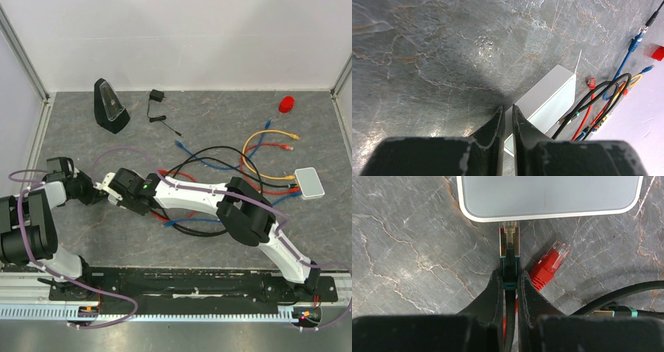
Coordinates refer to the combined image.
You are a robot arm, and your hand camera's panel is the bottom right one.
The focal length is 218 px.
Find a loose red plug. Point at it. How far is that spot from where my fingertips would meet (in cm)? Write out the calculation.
Where the fingertips would meet: pixel (512, 274), depth ≈ 14.9 cm
Loose red plug: pixel (549, 263), depth ≈ 15.0 cm
Ahead = object depth − fingertip depth = 15.0 − 14.9 = 0.1 cm
Right of the fingertips ≈ 2.5 cm
Down from the fingertips ≈ -0.7 cm
Straight-line distance = √(ahead² + right² + down²) = √(0.1² + 2.5² + (-0.7)²) = 2.6 cm
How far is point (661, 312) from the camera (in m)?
0.20
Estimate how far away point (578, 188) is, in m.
0.12
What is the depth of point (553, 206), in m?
0.12
